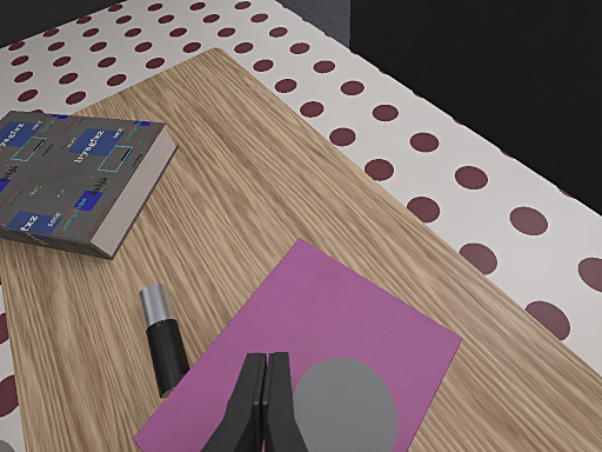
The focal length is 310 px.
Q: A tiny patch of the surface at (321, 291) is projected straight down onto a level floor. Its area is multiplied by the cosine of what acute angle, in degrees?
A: 0
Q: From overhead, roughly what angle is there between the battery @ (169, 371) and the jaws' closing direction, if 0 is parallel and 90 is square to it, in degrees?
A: 65
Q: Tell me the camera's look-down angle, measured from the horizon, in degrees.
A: 58
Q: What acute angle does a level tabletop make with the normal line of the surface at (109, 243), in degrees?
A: 1
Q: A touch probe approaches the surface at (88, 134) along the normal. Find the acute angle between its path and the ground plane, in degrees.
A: 90
